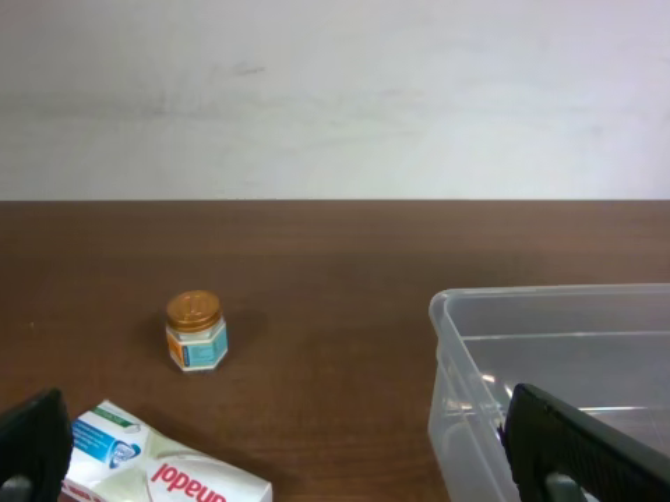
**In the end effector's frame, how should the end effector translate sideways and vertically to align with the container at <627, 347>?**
0.216 m right / 0.110 m down

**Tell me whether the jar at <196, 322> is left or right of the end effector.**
left

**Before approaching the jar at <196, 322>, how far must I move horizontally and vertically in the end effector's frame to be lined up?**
0.068 m left / 0.115 m down

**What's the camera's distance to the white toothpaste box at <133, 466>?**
approximately 0.239 m

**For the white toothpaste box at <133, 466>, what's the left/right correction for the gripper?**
0.083 m left

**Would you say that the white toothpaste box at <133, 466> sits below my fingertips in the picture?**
yes

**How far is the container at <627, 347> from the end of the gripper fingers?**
approximately 0.292 m

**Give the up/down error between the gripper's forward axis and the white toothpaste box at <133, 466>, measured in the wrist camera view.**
0.135 m down

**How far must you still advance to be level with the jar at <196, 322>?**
approximately 0.198 m

